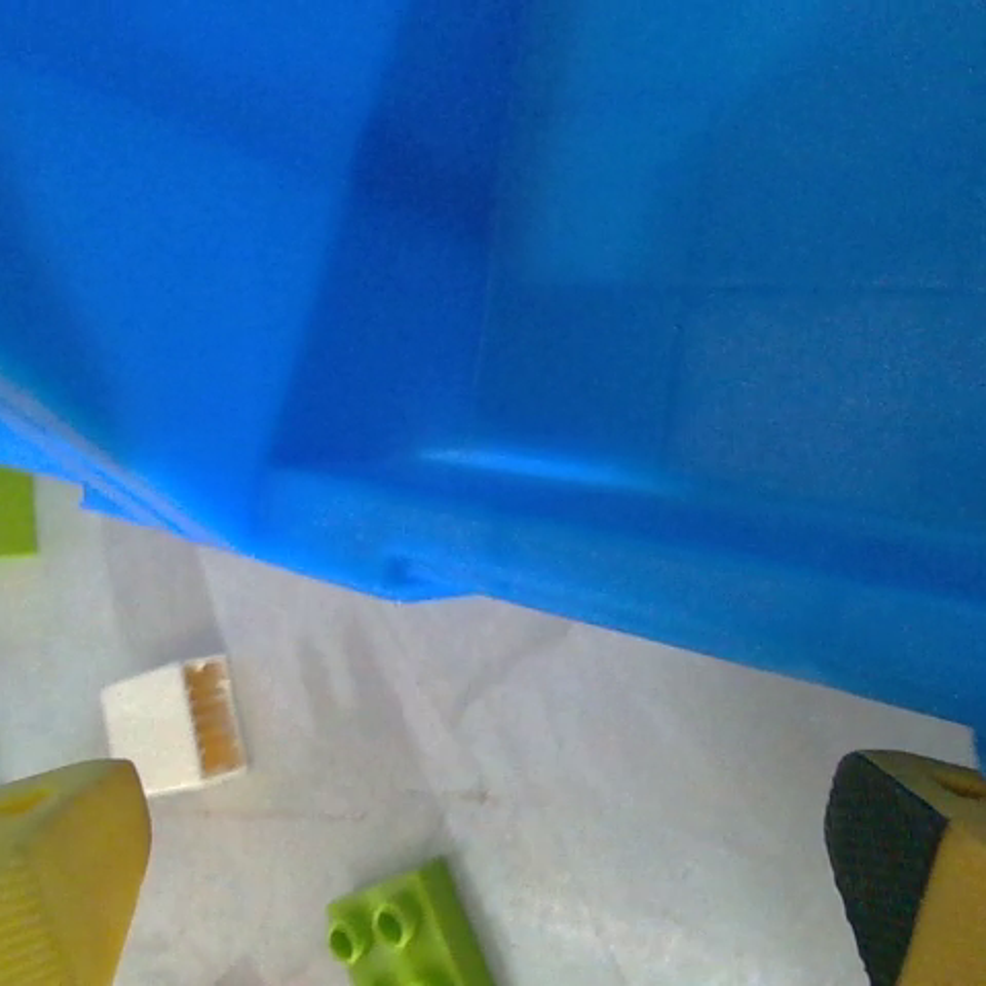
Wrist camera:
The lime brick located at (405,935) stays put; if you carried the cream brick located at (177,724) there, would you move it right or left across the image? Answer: right
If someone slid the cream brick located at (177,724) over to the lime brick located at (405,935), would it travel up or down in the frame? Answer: down
